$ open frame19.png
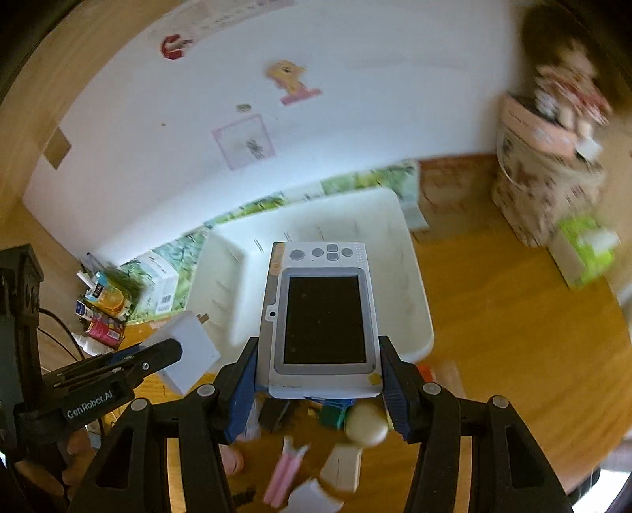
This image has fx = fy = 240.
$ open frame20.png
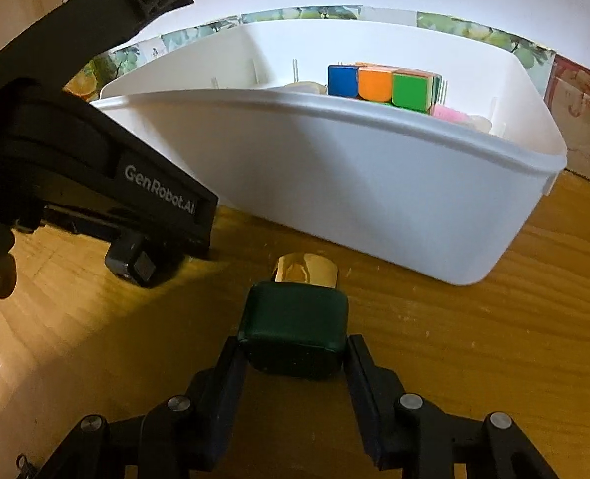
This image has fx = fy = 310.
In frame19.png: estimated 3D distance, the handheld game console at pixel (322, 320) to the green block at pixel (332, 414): 186 millimeters
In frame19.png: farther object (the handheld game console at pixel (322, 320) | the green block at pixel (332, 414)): the green block
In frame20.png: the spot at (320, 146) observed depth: 119 millimeters
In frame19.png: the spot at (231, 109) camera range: 238 millimeters
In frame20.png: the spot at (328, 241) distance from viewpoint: 169 millimeters
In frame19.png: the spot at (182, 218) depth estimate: 369 millimeters
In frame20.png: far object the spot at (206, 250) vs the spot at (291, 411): the spot at (206, 250)
